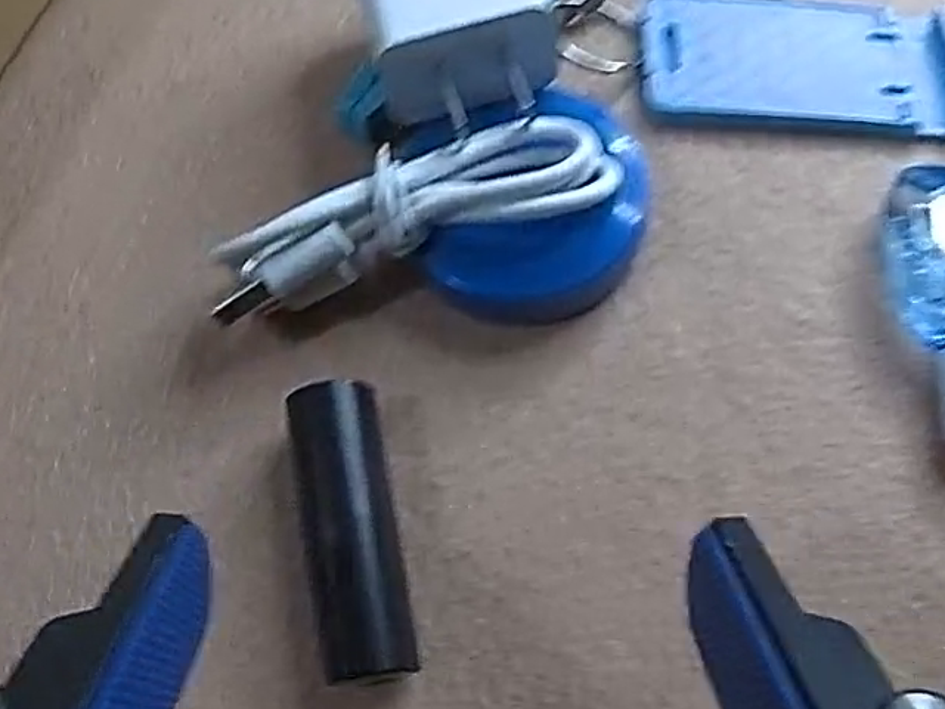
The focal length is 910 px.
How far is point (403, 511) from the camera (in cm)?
16.2
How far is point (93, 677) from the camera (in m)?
0.080
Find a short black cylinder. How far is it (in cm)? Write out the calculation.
Position in the image: (337, 432)
Endpoints: (303, 539), (397, 523)
Apparent size = √((397 - 303)² + (539 - 523)²) = 95 px
Actual size ≈ 1.6 cm
Distance from the camera = focal length · actual size / apparent size = 910 · 1.6 / 95 = 15.3 cm
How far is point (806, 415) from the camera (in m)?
0.162
